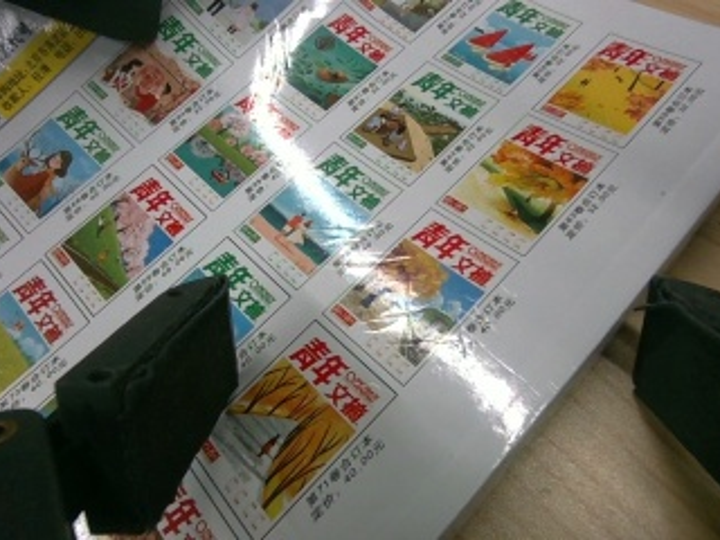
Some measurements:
Give me the depth of point (586, 466). In mm, please. Leave out the unit.
Answer:
92
Point (138, 86) is less than 210 mm from camera, true?
Answer:
yes
point (718, 228) or point (192, 50) nearer to camera
Answer:
point (718, 228)
Along the viewing direction, how far away is point (266, 77) (mm)? Leave out the unit.
Answer:
148
Determine the distance from point (192, 50) to point (698, 88). In mm, please. Leave out the unit.
Answer:
145
